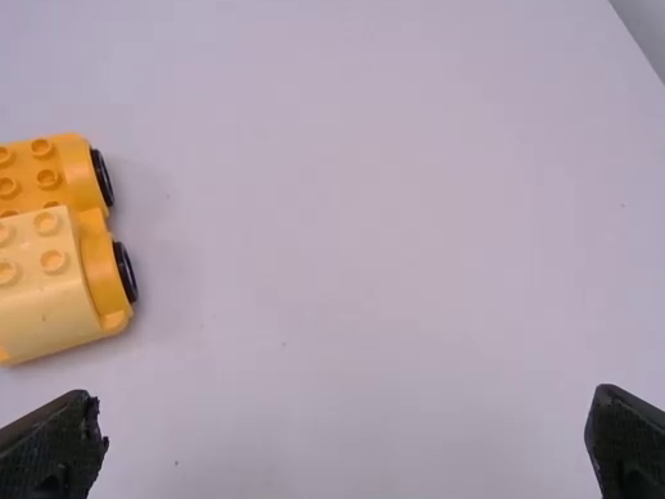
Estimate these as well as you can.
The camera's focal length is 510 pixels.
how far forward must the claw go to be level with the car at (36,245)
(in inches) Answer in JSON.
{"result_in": 3.6}
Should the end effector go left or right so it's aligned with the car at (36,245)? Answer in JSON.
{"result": "left"}
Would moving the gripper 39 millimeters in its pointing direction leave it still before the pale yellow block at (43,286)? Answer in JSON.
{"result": true}
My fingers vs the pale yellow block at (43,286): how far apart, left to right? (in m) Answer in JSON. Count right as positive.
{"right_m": -0.107}
